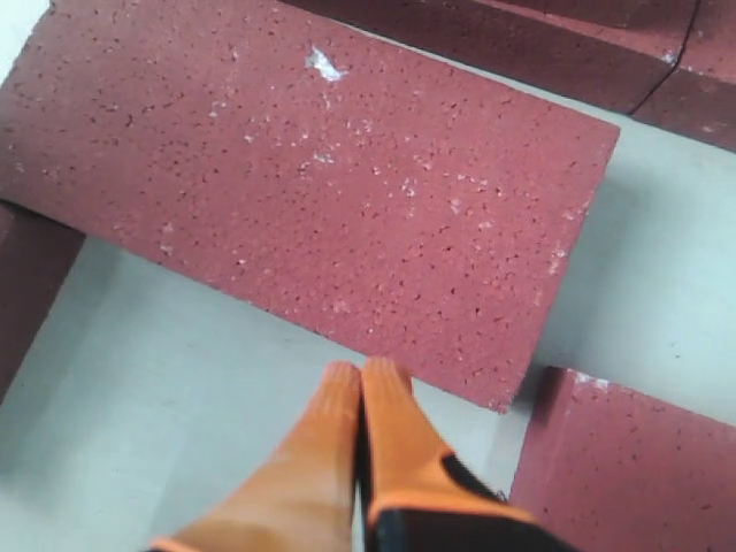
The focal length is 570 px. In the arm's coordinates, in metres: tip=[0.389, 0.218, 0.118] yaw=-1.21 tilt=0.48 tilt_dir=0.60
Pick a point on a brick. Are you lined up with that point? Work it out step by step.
Brick: at (389, 198)
Where the gripper would land: (389, 364)
Offset right in the image ≈ -0.001 m
Offset up in the image ≈ 0.062 m
Image right, in the arm's axes = (cos(yaw), sin(yaw)) = (cos(-1.21), sin(-1.21)) = (0.353, -0.936)
Image up, in the arm's axes = (-sin(yaw), cos(yaw)) = (0.936, 0.353)
Move = offset right * image right + offset up * image up = -0.001 * (0.353, -0.936) + 0.062 * (0.936, 0.353) = (0.058, 0.023) m
Target = tip + move = (0.389, 0.218) + (0.058, 0.023) = (0.447, 0.241) m
Length of the move = sqrt(0.058^2 + 0.023^2) = 0.062 m
Lined up (within 0.02 m)? 0.062 >= 0.02, so no
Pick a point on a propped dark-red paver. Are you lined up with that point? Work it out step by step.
Propped dark-red paver: at (694, 104)
Where the gripper would land: (389, 364)
Offset right in the image ≈ 0.123 m
Offset up in the image ≈ 0.107 m
Image right, in the arm's axes = (cos(yaw), sin(yaw)) = (cos(-1.21), sin(-1.21)) = (0.353, -0.936)
Image up, in the arm's axes = (-sin(yaw), cos(yaw)) = (0.936, 0.353)
Move = offset right * image right + offset up * image up = 0.123 * (0.353, -0.936) + 0.107 * (0.936, 0.353) = (0.144, -0.077) m
Target = tip + move = (0.389, 0.218) + (0.144, -0.077) = (0.533, 0.141) m
Length of the move = sqrt(0.144^2 + (-0.077)^2) = 0.163 m
Lined up (within 0.02 m)? 0.163 >= 0.02, so no
